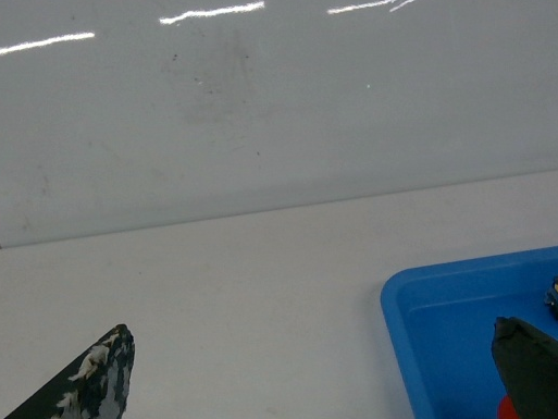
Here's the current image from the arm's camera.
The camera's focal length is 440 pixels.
In this image, the depth of point 343,126 is roughly 0.507 metres.
Point 545,137 is at a depth of 0.514 metres.
From the viewpoint of this photo, point 490,156 is 0.522 metres away.
Point 159,358 is at a depth of 0.386 metres.
The distance from the camera to point 180,152 comes out to 0.517 metres.
The distance between the lens and point 77,325 is 0.428 metres.
